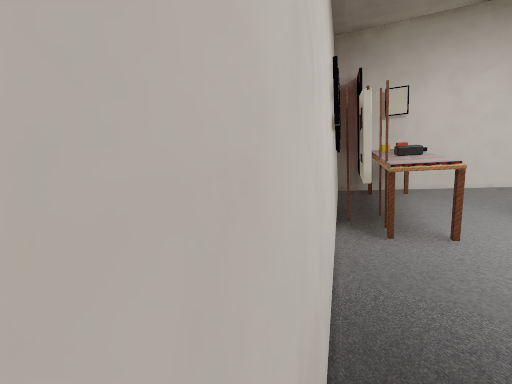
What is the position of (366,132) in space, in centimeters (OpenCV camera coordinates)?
(114.9, -61.9, 252.9)

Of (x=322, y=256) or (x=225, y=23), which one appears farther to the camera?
(x=322, y=256)

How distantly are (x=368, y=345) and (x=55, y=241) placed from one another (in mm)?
1557

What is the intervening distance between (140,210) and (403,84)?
4888mm

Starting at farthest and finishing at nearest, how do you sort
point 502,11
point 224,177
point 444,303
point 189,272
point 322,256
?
point 502,11
point 444,303
point 322,256
point 224,177
point 189,272

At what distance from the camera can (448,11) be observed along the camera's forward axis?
3.58 metres

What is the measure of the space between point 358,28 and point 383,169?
2.36 metres

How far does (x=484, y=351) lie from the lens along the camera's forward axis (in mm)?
1166

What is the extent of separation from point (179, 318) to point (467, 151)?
5123 millimetres

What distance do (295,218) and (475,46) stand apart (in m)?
4.93

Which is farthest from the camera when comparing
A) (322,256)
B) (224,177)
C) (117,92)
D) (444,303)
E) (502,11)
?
(502,11)

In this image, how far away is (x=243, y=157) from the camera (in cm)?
22.7

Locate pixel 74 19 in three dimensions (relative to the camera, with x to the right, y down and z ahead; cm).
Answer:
(-6.3, -6.0, 8.5)

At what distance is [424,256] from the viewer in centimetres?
205.7

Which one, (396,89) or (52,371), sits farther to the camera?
(396,89)

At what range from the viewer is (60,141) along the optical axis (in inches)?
3.13

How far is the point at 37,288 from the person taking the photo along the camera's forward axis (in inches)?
2.86

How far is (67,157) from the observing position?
82 millimetres

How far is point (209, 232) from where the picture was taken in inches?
6.56

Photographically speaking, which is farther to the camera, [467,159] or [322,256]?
[467,159]

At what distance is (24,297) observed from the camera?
0.07m

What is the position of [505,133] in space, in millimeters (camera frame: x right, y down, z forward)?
(3778, -886, 3683)

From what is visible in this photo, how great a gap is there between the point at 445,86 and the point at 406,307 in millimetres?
3859
